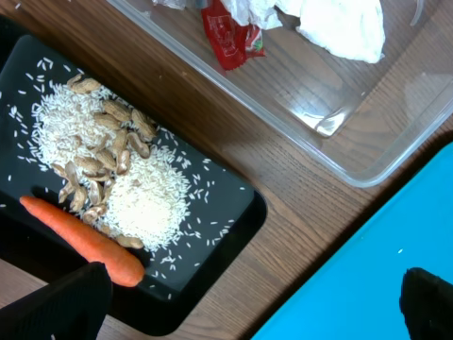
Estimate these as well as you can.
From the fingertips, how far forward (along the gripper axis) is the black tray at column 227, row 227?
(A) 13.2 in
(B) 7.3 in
B
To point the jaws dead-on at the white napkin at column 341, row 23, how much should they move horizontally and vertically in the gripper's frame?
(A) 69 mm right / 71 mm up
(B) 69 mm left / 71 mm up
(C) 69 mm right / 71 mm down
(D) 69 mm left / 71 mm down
A
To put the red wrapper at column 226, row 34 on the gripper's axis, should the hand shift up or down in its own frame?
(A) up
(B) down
A
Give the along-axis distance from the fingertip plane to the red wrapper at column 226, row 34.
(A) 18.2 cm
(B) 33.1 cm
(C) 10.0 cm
A
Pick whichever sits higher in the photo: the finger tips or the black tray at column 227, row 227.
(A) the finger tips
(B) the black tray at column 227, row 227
B
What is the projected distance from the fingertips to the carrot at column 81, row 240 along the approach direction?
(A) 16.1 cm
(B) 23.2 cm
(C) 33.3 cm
A
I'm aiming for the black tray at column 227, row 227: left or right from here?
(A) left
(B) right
A
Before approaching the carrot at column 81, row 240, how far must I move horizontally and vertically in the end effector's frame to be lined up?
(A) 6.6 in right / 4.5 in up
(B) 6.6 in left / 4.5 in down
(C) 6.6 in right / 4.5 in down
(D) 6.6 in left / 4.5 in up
B
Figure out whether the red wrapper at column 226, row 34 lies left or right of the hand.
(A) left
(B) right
A
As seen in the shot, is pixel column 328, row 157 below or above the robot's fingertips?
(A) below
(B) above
B
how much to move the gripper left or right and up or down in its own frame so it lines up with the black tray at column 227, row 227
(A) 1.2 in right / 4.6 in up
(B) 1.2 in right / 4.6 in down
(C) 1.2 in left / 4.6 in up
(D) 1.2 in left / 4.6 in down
D
